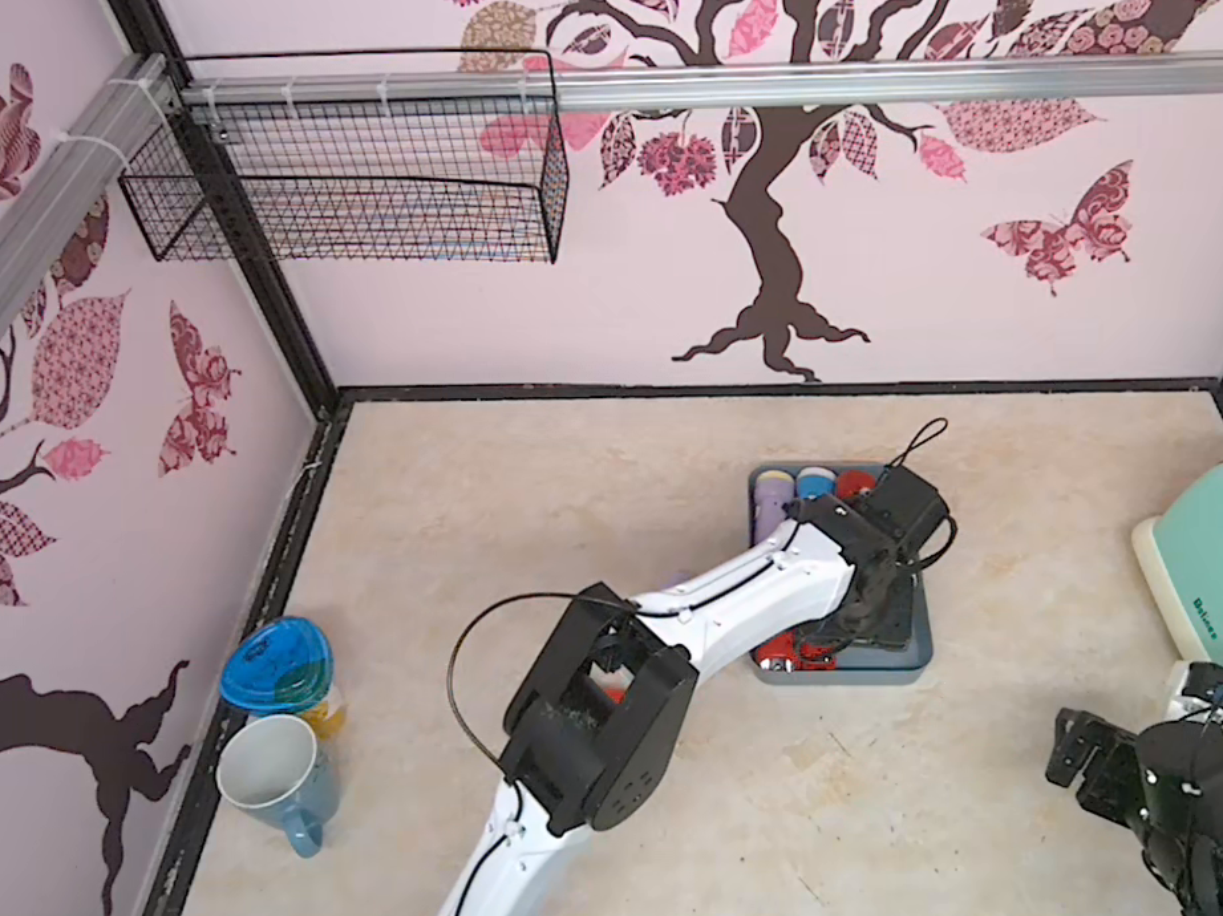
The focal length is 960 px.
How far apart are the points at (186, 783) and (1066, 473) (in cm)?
101.4
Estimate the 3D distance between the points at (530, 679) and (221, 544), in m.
0.605
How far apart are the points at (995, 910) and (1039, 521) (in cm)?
44.5
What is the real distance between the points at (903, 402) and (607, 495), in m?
0.400
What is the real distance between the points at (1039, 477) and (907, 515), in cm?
43.0
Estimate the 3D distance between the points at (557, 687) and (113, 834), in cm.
56.3
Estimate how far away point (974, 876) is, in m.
0.859
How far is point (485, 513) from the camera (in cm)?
111.9
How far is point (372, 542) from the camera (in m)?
1.095
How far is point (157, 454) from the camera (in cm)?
94.0
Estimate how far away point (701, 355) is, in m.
1.248
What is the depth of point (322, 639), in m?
0.901
